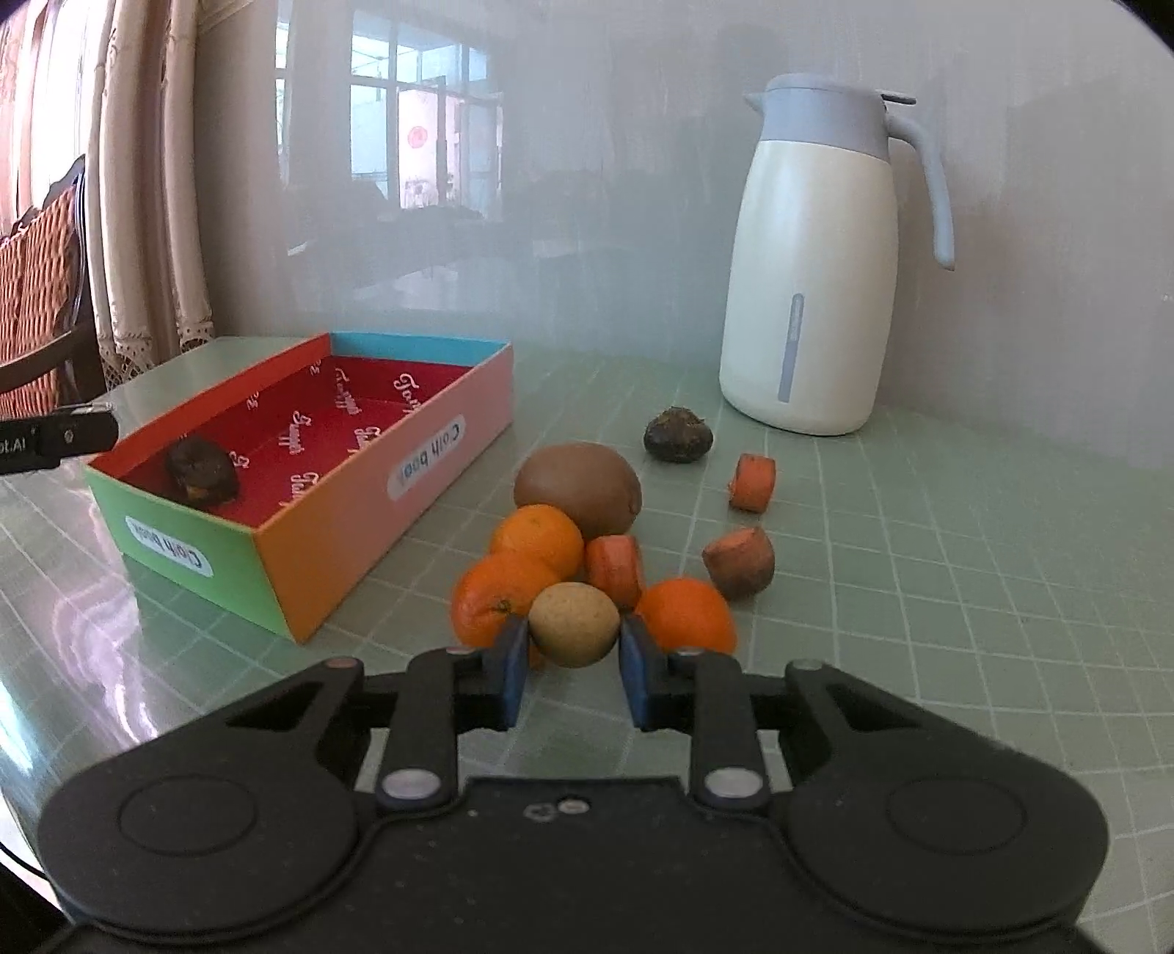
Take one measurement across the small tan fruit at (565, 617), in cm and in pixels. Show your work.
Physical size ≈ 2.2 cm
Endpoints: (539, 595), (607, 653)
Apparent size = √((607 − 539)² + (653 − 595)²) = 89 px
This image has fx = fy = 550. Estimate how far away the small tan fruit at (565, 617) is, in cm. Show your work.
Distance = focal length × physical size ÷ apparent size = 550 × 2.2 ÷ 89 = 13.6 cm
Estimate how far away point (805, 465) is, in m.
0.339
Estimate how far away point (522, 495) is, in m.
0.258
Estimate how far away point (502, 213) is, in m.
0.501
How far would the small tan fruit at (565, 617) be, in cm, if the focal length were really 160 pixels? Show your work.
Distance = focal length × physical size ÷ apparent size = 160 × 2.2 ÷ 89 = 4.0 cm
